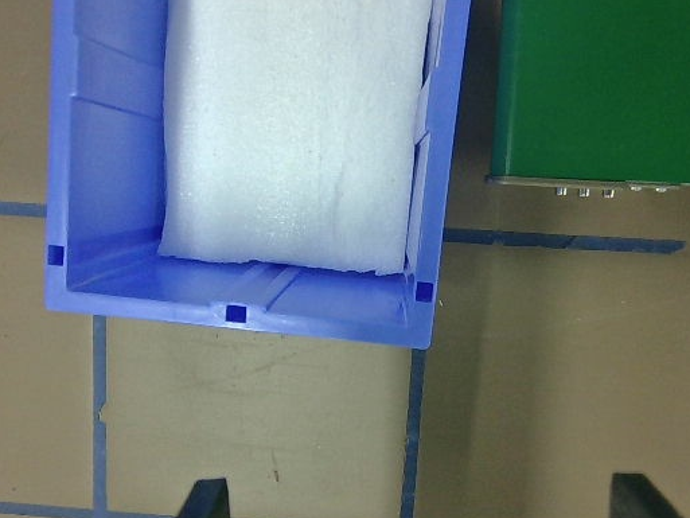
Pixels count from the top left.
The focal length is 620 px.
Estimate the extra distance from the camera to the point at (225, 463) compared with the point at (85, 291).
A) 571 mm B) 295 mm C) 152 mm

C)

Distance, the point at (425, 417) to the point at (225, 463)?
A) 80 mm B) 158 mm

B)

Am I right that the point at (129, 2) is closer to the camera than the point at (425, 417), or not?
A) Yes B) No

A)

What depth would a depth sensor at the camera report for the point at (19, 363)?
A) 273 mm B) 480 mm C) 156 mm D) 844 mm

B)

